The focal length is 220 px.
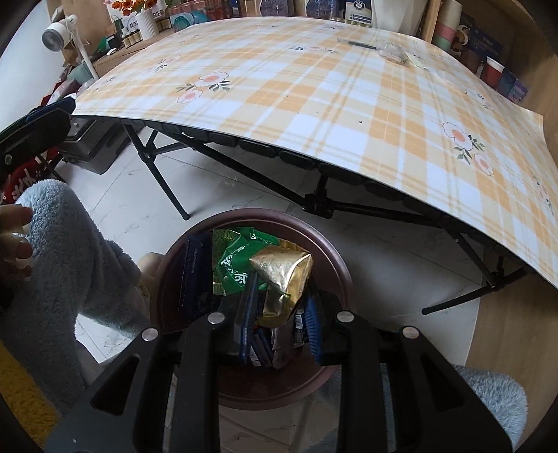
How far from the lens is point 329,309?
3.26 inches

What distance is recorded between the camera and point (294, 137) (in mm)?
140

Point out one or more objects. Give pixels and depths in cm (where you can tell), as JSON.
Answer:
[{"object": "brown round trash bin", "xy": [336, 266], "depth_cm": 25.9}, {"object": "fuzzy blue sleeve", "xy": [67, 245]}]

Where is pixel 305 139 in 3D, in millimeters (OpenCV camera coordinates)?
(18, -58, 138)

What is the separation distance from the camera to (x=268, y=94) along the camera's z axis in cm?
16.8

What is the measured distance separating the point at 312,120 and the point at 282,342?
1.057ft

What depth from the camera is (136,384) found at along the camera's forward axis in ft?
0.130

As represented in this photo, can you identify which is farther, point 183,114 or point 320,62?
point 320,62

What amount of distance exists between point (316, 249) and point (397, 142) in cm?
17.9

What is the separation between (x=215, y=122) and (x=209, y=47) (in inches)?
10.23

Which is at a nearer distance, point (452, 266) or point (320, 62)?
point (320, 62)

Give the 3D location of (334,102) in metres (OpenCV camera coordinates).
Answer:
(0.047, -0.105, 0.160)

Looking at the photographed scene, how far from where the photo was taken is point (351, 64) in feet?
0.672

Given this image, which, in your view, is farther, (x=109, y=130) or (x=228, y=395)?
(x=109, y=130)

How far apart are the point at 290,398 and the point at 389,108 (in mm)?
314

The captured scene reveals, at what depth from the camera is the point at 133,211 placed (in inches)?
28.14

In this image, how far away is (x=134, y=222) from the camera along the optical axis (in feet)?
2.275

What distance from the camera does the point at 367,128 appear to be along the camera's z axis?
0.473 ft
